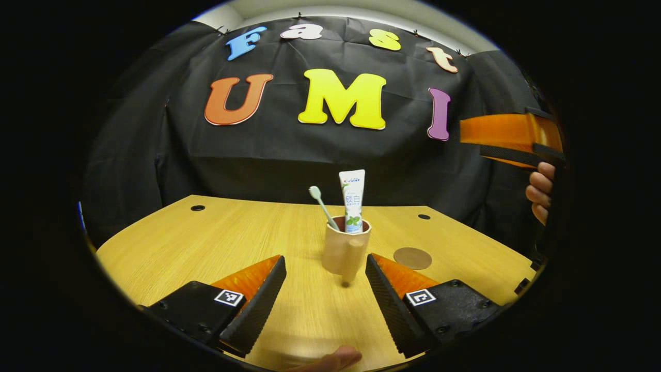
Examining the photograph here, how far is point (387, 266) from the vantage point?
11.4 centimetres

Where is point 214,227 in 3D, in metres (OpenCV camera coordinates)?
(-0.289, 0.105, 0.334)

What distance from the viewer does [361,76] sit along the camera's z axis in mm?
514

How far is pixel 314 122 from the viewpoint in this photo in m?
0.543

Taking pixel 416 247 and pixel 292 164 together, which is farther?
pixel 292 164

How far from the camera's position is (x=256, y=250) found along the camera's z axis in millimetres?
282

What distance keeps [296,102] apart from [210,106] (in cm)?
37.9

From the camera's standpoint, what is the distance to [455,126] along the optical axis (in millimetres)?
570

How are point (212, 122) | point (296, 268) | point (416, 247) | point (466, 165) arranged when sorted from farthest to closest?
point (466, 165) > point (212, 122) > point (416, 247) > point (296, 268)

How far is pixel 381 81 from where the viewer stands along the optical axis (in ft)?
1.721

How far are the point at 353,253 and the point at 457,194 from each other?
75.3cm

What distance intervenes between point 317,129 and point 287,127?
10.6cm

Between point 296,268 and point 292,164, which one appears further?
point 292,164

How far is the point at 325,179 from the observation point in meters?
0.596

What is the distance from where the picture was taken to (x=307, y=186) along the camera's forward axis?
0.599 metres

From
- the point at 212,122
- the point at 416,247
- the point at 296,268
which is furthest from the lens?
the point at 212,122

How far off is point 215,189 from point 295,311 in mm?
608

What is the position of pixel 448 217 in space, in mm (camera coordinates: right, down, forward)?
(492, 128, 541)

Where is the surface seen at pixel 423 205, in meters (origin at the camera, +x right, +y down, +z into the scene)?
(0.453, 0.085, 0.694)

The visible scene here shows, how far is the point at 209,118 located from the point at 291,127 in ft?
1.202

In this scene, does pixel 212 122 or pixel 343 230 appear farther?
pixel 212 122

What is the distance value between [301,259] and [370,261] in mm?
188

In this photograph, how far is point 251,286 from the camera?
0.083 meters
